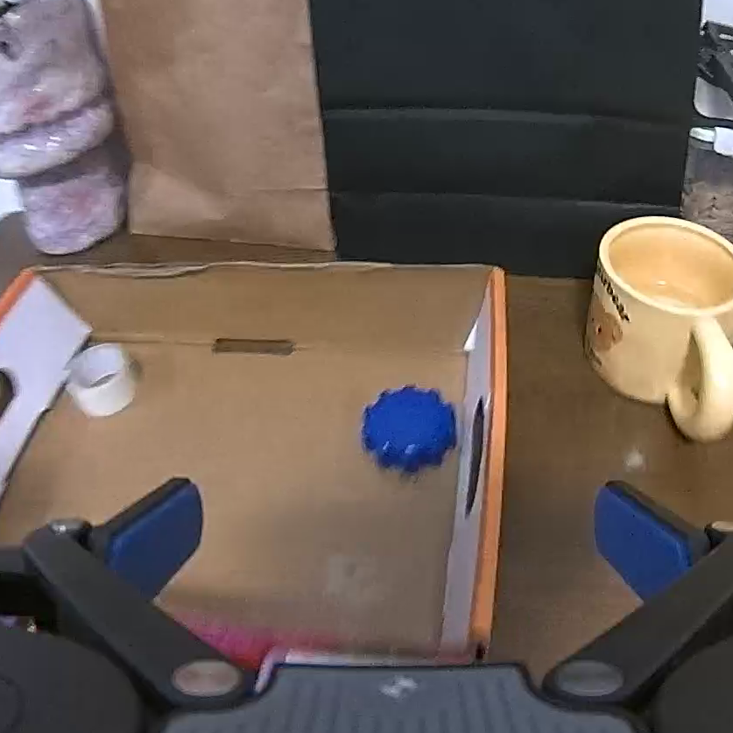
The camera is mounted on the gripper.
Input: Standing equally far from each, which of the blue gear knob or the yellow mug would call for the longer focal length to fill the shot?
Output: the blue gear knob
Input: Which way, right or left in the camera's view, would the blue gear knob move if kicked on the side turned away from the yellow mug?
Output: right
Input: From the camera's view, to catch the blue gear knob before it topples sideways into the yellow mug, put the support on its right or left side?
Output: right
Input: Should I tell someone to clear more table space for the blue gear knob than for the yellow mug?
Output: no
